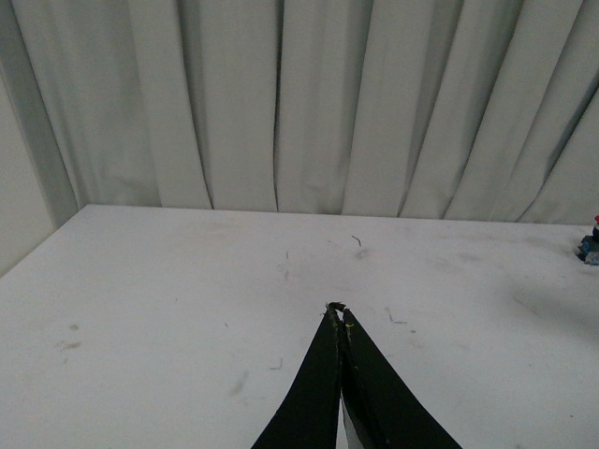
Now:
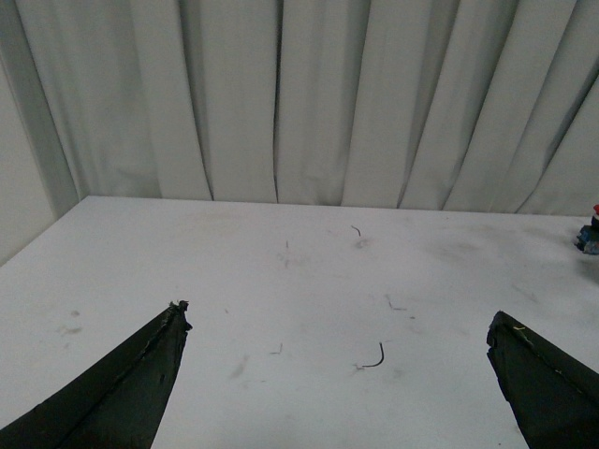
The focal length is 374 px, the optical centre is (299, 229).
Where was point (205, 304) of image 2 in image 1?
[204, 317]
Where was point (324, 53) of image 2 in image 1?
[324, 63]
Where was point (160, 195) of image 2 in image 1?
[160, 203]
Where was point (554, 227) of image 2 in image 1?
[555, 237]
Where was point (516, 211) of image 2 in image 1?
[517, 220]
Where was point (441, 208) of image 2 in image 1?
[441, 216]
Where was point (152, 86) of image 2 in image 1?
[151, 96]
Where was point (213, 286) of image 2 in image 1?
[213, 299]
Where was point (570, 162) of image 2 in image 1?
[571, 171]
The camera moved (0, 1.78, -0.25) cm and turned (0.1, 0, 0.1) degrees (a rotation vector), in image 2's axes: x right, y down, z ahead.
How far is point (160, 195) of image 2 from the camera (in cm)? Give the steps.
In image 1: (160, 203)
Lens distortion: small
With the camera's turn undone = (160, 203) rotated by (-0.1, 0, -0.1) degrees = (160, 204)
Shift in y = 204 - 195 = 9 px, too small to triangulate
Depth by eye ≈ 71.2 cm
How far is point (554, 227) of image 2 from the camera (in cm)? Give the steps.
In image 1: (555, 237)
Lens distortion: small
With the camera's turn undone = (555, 237) rotated by (-0.1, 0, -0.1) degrees = (555, 237)
Shift in y = 237 - 227 = 10 px
Pixels from centre = 237 - 229 = 8 px
Depth = (focal length · move down - pixels from centre · move ahead) / shift = (374 · 1.78 - 8 · (-0.25)) / 10 = (665.72 - (-2)) / 10 = 667.72 / 10 = 66.8 cm
